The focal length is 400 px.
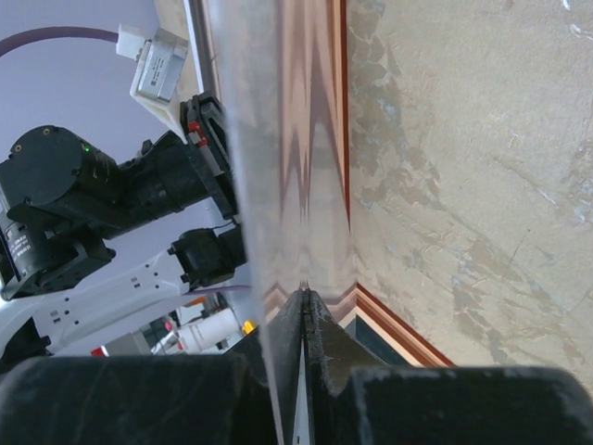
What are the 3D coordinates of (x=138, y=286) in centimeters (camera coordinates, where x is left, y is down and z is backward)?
(22.6, 9.1, -57.9)

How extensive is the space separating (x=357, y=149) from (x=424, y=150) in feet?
0.263

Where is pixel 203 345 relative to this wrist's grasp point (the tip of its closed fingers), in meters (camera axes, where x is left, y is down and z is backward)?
(0.260, 0.312, -0.968)

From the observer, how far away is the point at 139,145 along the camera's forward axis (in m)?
0.793

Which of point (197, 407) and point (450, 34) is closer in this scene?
point (197, 407)

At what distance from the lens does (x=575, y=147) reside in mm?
200

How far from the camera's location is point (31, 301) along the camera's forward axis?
381mm

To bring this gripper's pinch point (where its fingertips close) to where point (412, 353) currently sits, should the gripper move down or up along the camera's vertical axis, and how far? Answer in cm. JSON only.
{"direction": "down", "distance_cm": 10.1}

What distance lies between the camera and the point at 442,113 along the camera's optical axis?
0.868 ft

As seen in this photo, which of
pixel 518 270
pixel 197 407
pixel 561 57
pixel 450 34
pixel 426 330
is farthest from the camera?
pixel 426 330

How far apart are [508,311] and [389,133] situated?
160 mm

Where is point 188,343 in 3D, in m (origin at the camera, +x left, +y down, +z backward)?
(0.292, 0.327, -1.090)

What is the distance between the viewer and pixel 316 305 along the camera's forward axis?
119 millimetres

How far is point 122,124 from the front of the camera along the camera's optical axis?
76.2 cm

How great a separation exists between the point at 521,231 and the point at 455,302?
0.100 metres

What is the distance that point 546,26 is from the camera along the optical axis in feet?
0.626

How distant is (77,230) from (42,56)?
0.483m

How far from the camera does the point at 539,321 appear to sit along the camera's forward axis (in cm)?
26.1

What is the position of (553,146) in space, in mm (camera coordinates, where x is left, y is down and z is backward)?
(-138, -40, -210)

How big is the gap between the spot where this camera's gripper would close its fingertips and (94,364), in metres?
0.117

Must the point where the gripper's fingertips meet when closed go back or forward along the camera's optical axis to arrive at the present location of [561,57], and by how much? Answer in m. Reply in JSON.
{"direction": "forward", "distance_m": 0.043}

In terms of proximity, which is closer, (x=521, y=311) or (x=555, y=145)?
(x=555, y=145)

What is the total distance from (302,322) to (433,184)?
221mm

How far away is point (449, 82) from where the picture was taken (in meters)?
0.251

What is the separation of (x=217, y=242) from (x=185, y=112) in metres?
0.339

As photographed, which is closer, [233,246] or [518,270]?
[518,270]

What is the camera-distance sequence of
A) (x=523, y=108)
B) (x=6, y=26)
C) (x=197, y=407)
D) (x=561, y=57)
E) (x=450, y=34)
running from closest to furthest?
(x=197, y=407)
(x=561, y=57)
(x=523, y=108)
(x=450, y=34)
(x=6, y=26)
